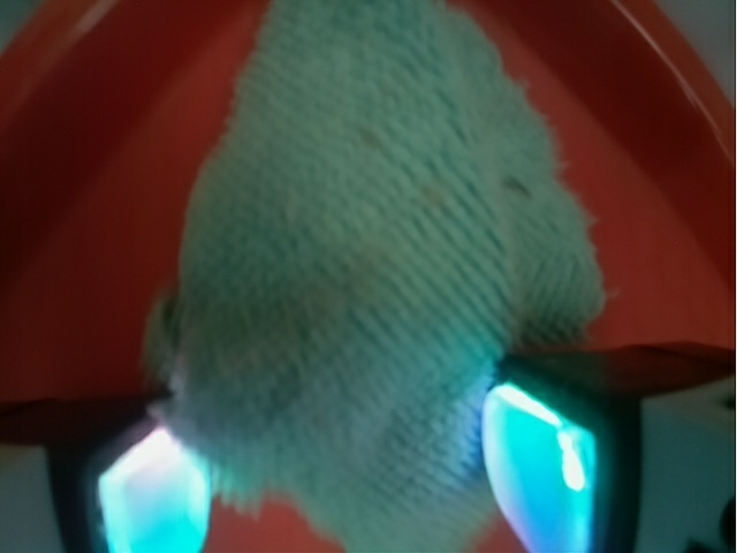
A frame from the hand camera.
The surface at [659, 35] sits 2.4 in from the camera.
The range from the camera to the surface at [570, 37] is 2.5 in.
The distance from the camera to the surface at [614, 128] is 2.8 in.
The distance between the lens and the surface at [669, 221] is 2.9 in.
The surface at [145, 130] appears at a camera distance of 2.4 in.
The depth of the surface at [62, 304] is 2.4 in.
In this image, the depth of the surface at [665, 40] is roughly 2.4 in.
